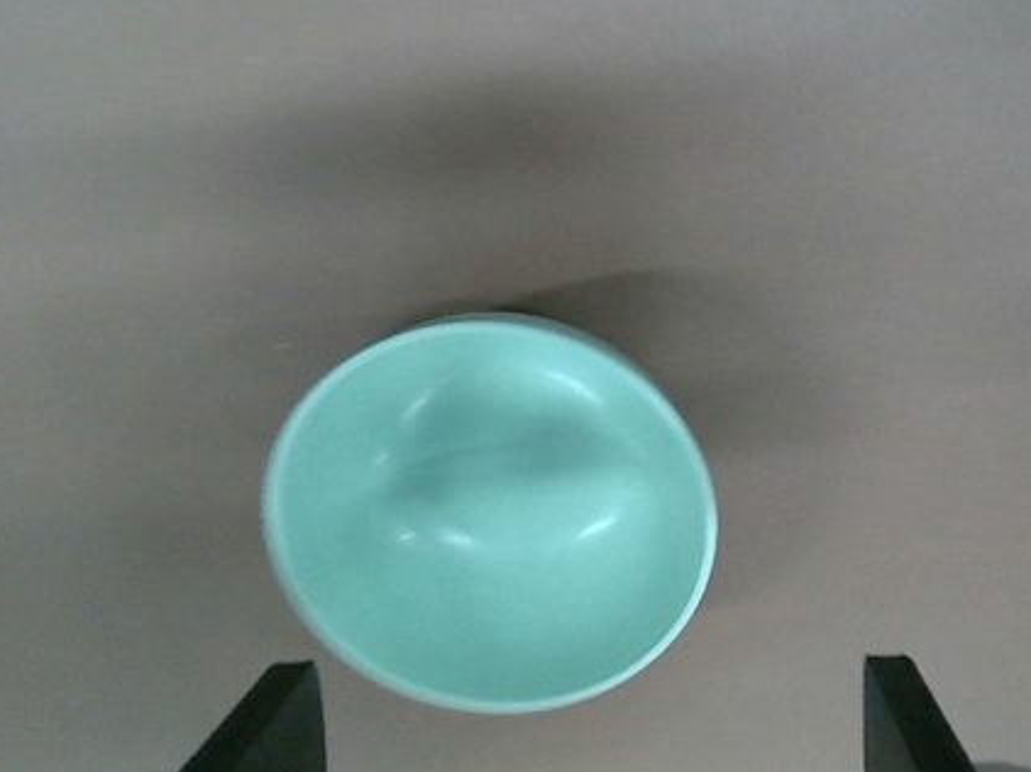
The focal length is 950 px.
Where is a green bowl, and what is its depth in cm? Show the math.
Position in the image: (489, 499)
Edge pixels: (376, 344), (606, 690)
Size in the image = √((606 − 376)² + (690 − 344)²) = 415 px
Physical size ≈ 13.0 cm
Depth = focal length × physical size / size in the image = 950 × 13.0 / 415 = 29.8 cm
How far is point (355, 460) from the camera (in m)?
0.305
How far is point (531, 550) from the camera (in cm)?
32.4
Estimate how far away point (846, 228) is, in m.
0.300
